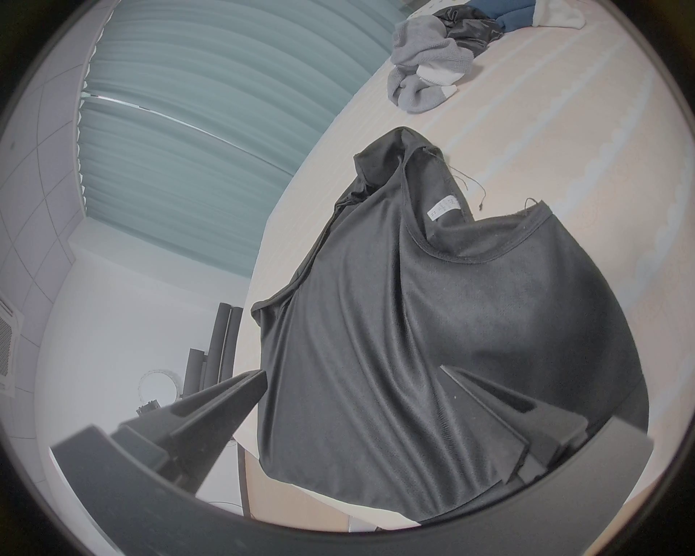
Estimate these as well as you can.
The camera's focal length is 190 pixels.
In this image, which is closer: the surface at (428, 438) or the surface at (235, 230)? The surface at (428, 438)
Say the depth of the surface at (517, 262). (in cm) 10.2 cm
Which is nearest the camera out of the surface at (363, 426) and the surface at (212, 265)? The surface at (363, 426)
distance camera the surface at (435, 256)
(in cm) 15.2 cm
